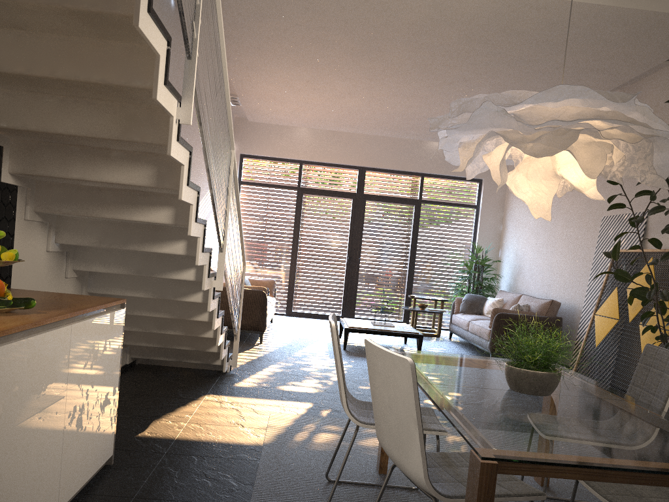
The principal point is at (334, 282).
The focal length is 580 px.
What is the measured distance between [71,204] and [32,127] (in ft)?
2.17

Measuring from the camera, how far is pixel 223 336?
4.95m

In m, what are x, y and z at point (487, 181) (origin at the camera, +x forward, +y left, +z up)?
(10.81, -2.85, 1.89)

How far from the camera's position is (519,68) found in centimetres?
626

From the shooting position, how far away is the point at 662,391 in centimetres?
274

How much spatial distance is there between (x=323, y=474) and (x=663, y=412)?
1.72 meters

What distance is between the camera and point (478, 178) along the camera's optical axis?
10866mm

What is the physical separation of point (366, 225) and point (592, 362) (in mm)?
5405

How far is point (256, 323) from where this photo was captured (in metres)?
7.37

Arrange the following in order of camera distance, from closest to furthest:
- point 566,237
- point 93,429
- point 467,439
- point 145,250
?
1. point 467,439
2. point 93,429
3. point 145,250
4. point 566,237

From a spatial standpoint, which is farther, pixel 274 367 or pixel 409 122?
pixel 409 122

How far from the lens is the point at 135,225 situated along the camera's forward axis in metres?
3.49

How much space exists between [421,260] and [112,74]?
29.8 ft

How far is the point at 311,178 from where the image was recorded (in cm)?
1082

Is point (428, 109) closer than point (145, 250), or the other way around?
point (145, 250)

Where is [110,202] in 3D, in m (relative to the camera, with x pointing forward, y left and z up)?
(3.19, 1.24, 0.44)

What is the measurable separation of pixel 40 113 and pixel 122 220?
0.83 m

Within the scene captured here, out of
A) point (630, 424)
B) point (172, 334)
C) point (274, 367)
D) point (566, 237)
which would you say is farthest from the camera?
point (566, 237)

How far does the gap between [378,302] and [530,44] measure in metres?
6.14

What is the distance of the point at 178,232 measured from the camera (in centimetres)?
351

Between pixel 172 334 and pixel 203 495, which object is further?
pixel 172 334

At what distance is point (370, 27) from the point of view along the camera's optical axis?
18.1 ft

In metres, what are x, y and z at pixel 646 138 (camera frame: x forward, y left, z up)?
(2.23, -1.20, 0.56)
